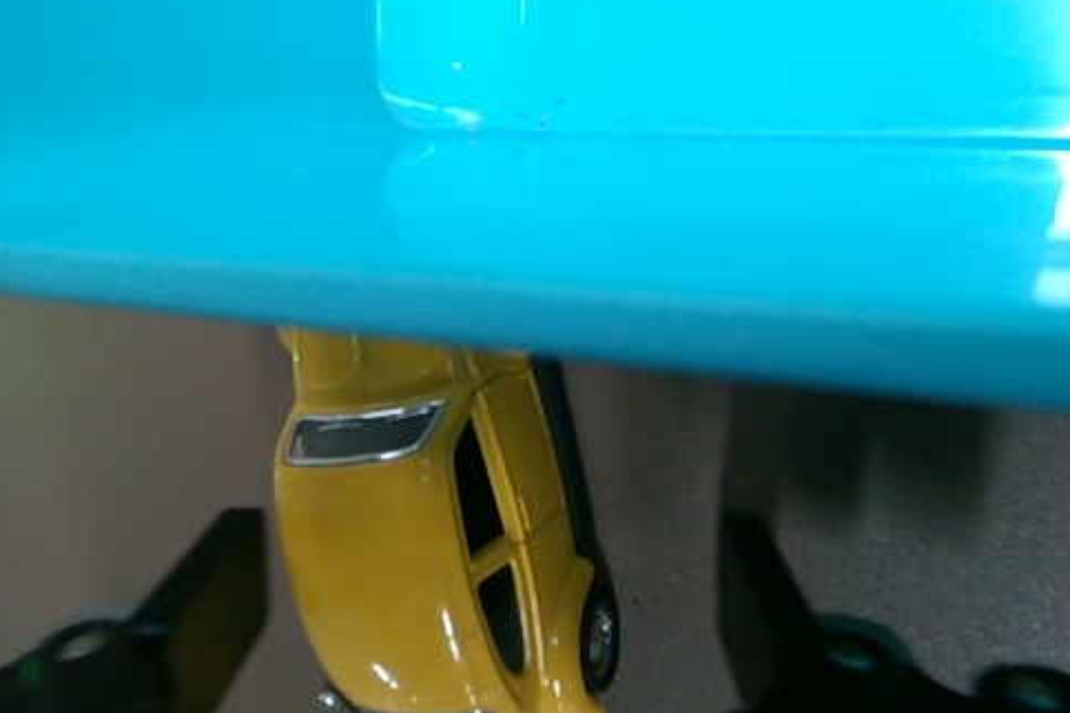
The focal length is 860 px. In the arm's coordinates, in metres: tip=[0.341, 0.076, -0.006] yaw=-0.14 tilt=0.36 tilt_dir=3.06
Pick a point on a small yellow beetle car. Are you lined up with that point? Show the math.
Small yellow beetle car: at (446, 563)
Spot straight below the gripper: (493, 570)
Error right in the image ≈ 0.005 m, ignoring height (the point only appears left of the landing spot because of the viewpoint)
Error up in the image ≈ 0.016 m
Image right, in the arm's axes = (cos(yaw), sin(yaw)) = (cos(-0.14), sin(-0.14)) = (0.990, -0.140)
Image up, in the arm's axes = (-sin(yaw), cos(yaw)) = (0.140, 0.990)
Move = error right * image right + error up * image up = 0.005 * (0.990, -0.140) + 0.016 * (0.140, 0.990) = (0.007, 0.015) m
New position = tip + move = (0.341, 0.076) + (0.007, 0.015) = (0.348, 0.091) m
Distance to move = sqrt(0.007^2 + 0.015^2) = 0.017 m
Lined up (within 0.02 m)? 0.017 < 0.02, so yes
